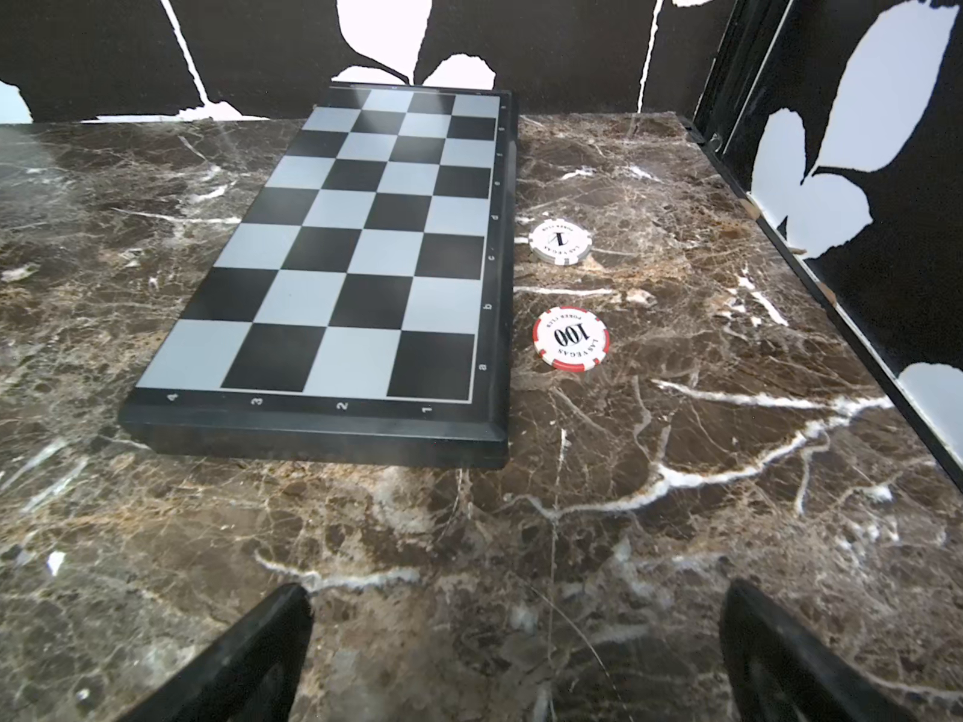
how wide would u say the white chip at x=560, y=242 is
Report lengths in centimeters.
approx. 4 centimeters
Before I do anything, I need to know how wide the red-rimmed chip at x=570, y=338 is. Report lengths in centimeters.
approx. 4 centimeters
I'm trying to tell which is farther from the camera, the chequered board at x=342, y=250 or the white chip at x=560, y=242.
the white chip
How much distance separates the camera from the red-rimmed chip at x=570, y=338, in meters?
approx. 0.21 meters
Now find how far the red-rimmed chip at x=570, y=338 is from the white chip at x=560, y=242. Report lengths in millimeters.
approx. 73 millimeters
